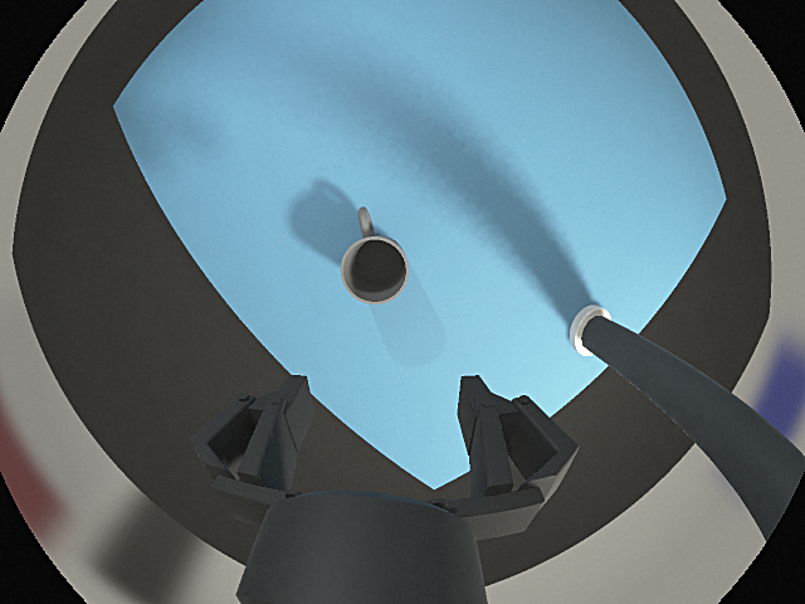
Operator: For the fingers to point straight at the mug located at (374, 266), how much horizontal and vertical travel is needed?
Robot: 1.2 in to the left / 0.7 in up
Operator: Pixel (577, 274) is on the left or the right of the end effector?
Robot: Right
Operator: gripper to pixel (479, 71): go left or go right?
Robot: Right
